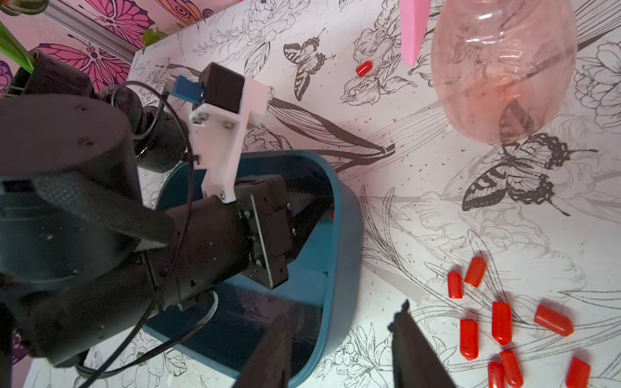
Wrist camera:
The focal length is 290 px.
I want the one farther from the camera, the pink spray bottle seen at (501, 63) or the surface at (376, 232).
surface at (376, 232)
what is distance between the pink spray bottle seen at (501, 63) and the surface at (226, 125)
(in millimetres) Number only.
173
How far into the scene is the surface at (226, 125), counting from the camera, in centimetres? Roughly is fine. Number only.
20
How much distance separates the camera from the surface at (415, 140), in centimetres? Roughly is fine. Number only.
25
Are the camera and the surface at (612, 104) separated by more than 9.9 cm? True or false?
true
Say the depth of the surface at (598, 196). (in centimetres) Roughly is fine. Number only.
17
